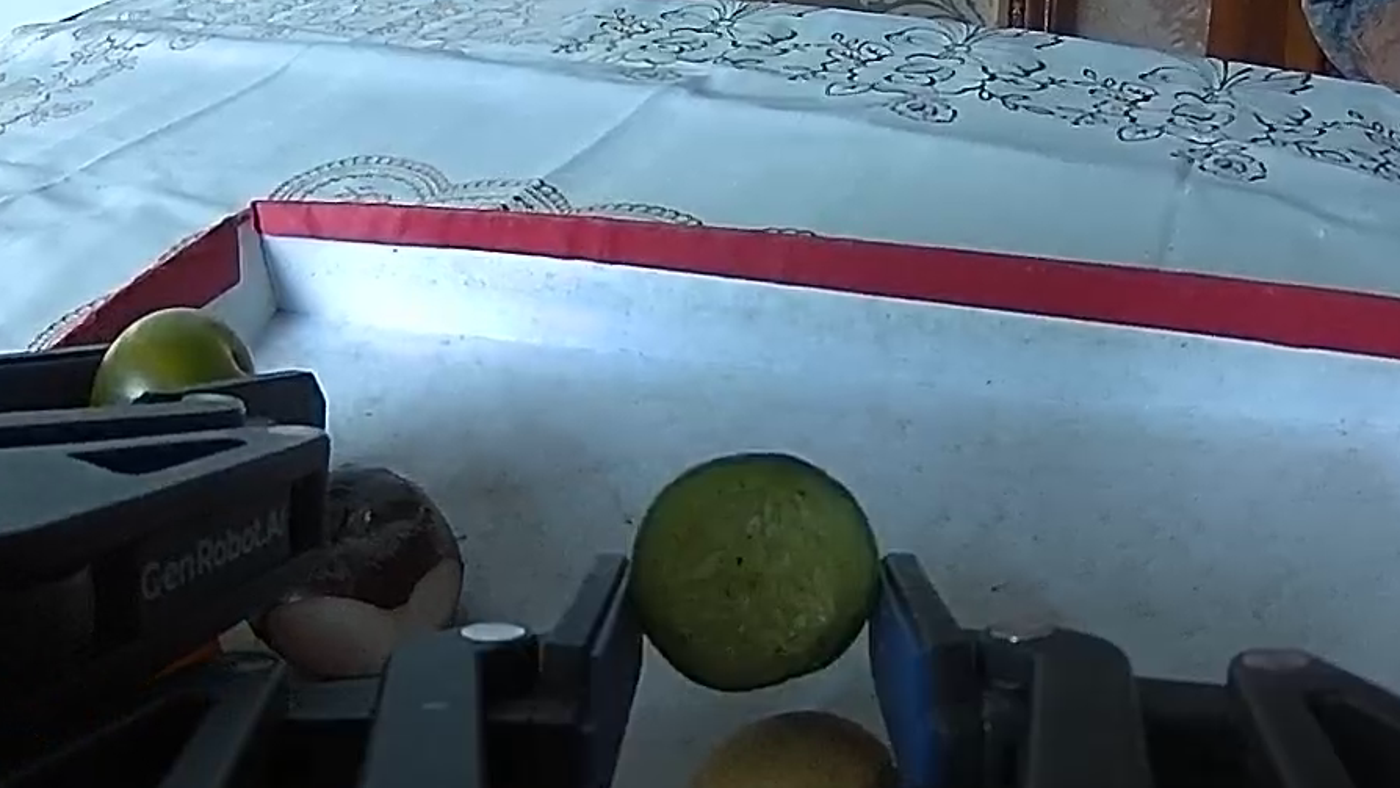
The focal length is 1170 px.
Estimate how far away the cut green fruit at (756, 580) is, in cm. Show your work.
True span: about 2.8 cm
Opposite edges: (717, 461), (790, 679)
Span in pixels = sqrt((790 - 717)^2 + (679 - 461)^2) = 230 px
Distance from the camera = focal length * true span / span in pixels = 1170 * 2.8 / 230 = 14.2 cm
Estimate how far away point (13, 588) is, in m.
0.078
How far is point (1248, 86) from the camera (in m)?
0.483
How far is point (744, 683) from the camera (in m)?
0.130
